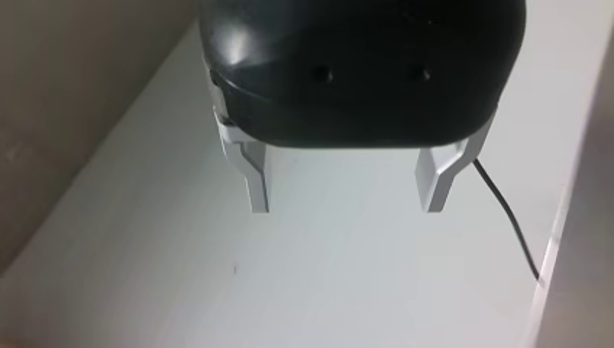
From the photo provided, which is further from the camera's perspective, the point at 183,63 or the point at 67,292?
the point at 183,63

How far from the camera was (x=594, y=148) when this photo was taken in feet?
1.106

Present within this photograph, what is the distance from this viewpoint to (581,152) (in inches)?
13.40

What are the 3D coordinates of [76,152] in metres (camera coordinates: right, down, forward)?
(-1.069, -0.158, 2.001)

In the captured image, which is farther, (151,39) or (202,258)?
(151,39)

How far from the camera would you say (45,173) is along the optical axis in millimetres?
1909

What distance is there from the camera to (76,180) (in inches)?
80.01

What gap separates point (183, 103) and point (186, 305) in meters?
1.013

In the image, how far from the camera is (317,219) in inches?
50.28

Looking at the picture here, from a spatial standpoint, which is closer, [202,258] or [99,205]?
[202,258]

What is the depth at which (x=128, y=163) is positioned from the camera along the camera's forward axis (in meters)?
1.923

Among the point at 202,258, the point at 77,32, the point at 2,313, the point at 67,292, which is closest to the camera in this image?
the point at 202,258

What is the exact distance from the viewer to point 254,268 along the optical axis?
128.4 centimetres

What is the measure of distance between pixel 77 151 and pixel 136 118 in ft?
0.989

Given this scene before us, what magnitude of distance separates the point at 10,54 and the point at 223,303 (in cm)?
134.1

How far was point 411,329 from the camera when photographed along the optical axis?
98.1 centimetres

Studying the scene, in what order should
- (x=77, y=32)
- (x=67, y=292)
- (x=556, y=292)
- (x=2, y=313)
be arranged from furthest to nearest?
(x=77, y=32) → (x=2, y=313) → (x=67, y=292) → (x=556, y=292)

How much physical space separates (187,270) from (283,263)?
0.351m

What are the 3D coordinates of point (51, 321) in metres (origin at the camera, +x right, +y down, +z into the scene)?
(-0.923, 0.472, 1.562)

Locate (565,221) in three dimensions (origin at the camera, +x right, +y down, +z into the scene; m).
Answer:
(0.182, 0.024, 0.317)

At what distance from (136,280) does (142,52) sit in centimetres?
123.5

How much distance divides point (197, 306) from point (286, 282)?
29.6 cm

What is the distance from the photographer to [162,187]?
171.1cm
